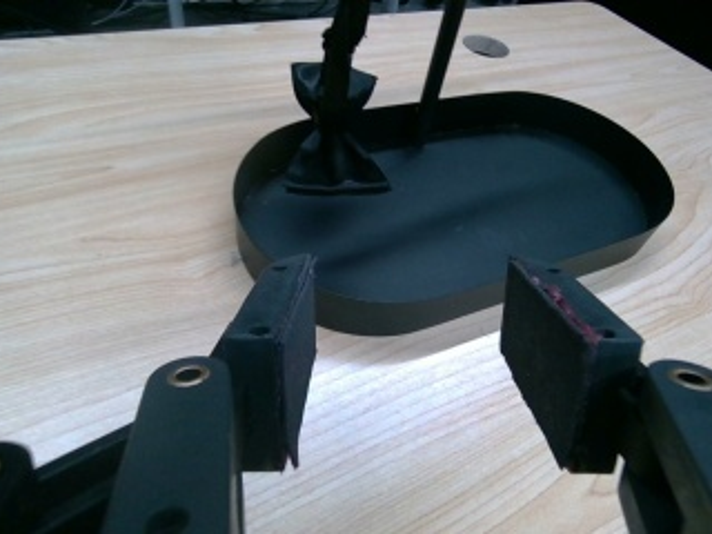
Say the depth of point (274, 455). 7.8 cm
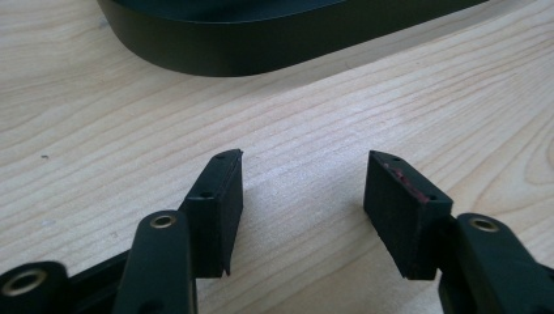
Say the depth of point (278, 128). 12.7 cm
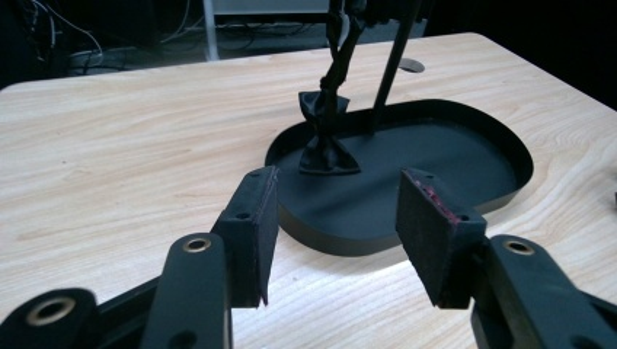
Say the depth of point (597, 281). 27.8 cm
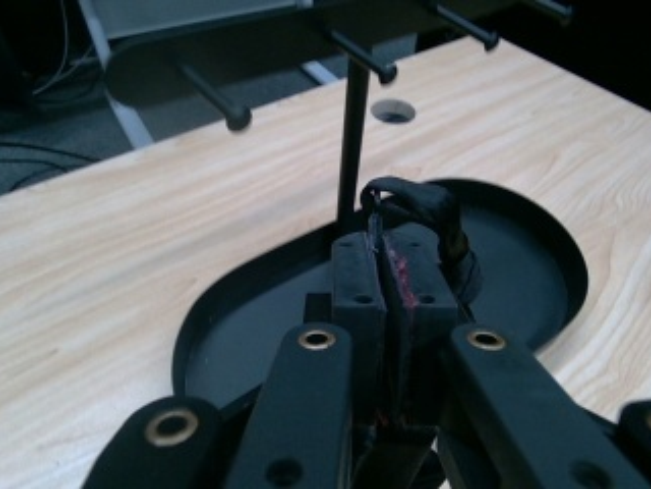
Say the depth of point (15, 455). 24.7 cm
